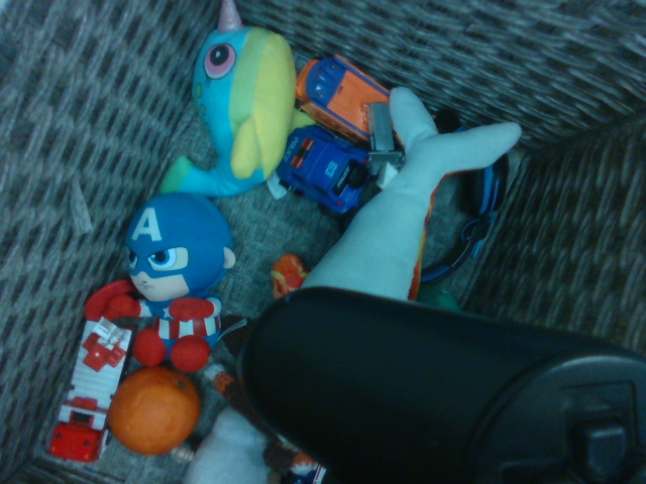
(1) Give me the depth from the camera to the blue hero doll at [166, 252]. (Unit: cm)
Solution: 42.7 cm
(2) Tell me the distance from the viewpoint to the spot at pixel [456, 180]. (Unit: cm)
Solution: 49.0 cm
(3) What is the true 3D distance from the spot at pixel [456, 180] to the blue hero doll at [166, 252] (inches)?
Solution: 9.1 in
